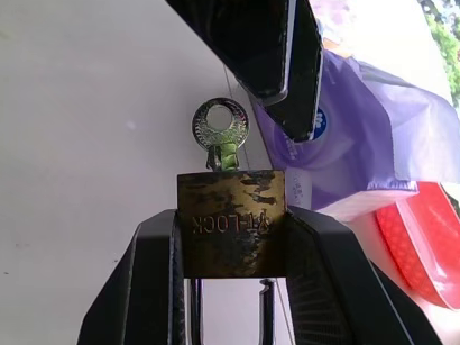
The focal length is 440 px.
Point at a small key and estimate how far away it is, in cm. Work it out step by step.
Position in the image: (220, 143)
Edge pixels: (220, 98), (220, 170)
Apparent size = 170 - 98 = 72 px
Real size ≈ 1.6 cm
Distance = focal length · real size / apparent size = 440 · 1.6 / 72 = 9.8 cm
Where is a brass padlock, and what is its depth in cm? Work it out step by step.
Position in the image: (230, 212)
Edge pixels: (230, 172), (233, 276)
Apparent size = √((233 - 230)² + (276 - 172)²) = 104 px
Real size ≈ 2.3 cm
Distance = focal length · real size / apparent size = 440 · 2.3 / 104 = 9.7 cm
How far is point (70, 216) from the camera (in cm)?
21.1
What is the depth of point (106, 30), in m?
0.280
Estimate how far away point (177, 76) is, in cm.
30.8
